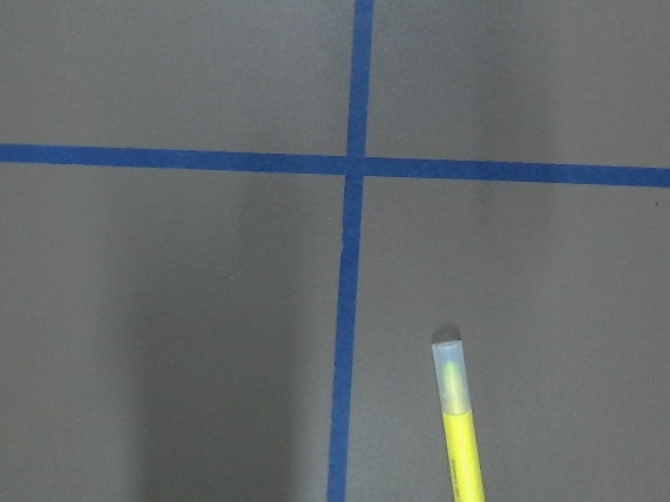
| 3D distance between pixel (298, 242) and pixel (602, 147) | 0.170m |
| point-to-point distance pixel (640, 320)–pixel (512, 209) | 0.091m |
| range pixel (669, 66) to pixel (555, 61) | 0.060m |
